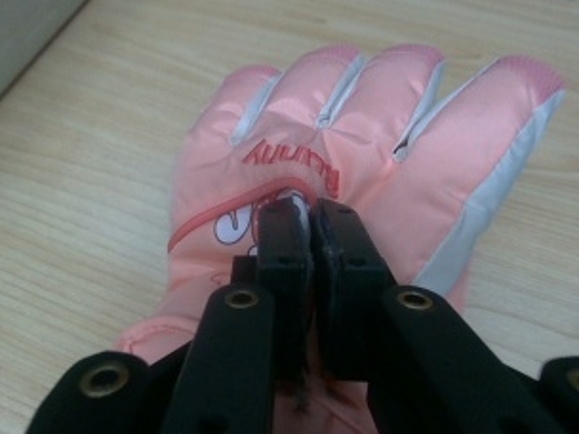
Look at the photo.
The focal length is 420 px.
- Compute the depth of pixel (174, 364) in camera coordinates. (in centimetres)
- The depth is 6.5 cm.
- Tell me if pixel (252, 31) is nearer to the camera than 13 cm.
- No.
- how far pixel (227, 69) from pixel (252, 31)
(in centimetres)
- Looks like 3.8 cm.
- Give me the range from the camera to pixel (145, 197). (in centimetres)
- Looks like 20.3 cm.
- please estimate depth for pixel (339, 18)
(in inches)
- Depth: 10.8 in.
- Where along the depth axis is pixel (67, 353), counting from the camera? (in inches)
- Depth: 6.5 in.
